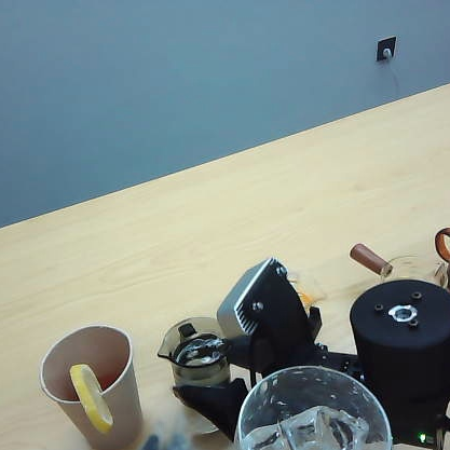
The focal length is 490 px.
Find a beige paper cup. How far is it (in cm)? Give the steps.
Location: (101, 348)
Edges: (81, 328), (98, 448)
Span in pixels = sqrt((98 - 81)**2 + (448 - 328)**2) = 121 px
Actual span ~ 10.5 cm
Distance from the camera = focal length * actual span / span in pixels = 490 * 10.5 / 121 = 42.5 cm
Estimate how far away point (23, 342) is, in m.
0.544
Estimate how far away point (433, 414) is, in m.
0.300
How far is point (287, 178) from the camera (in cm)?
73.6
